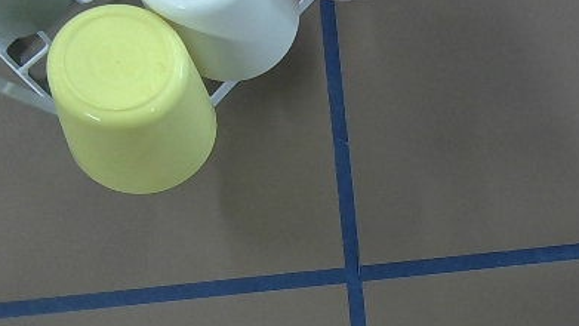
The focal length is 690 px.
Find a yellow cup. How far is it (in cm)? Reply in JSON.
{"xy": [131, 100], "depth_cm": 29.0}
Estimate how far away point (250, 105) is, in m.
0.445
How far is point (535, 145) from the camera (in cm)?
44.1
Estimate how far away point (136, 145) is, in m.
0.307
